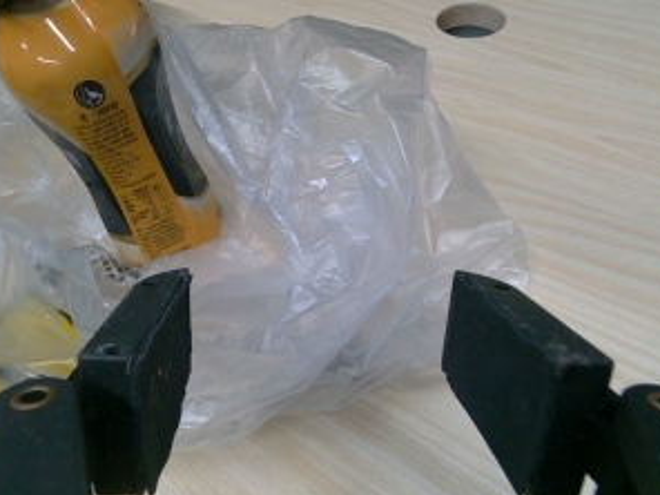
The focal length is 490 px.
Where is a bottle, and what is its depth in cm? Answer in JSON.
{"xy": [76, 50], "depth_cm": 16.2}
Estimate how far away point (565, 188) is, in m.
0.258
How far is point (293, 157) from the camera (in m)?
0.197
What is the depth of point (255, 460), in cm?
20.2
